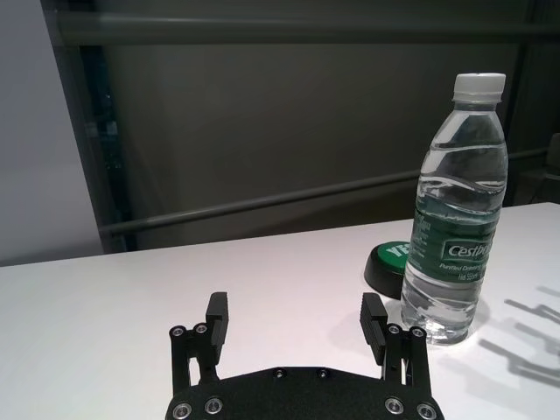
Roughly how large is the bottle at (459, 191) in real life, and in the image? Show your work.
True size ≈ 22.7 cm
Edges: (427, 333), (487, 73)
Size in pixels = √((487 - 427)² + (333 - 73)²) = 267 px
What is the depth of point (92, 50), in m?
0.73
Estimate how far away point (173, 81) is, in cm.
81.4
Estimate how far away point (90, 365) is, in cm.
31.0
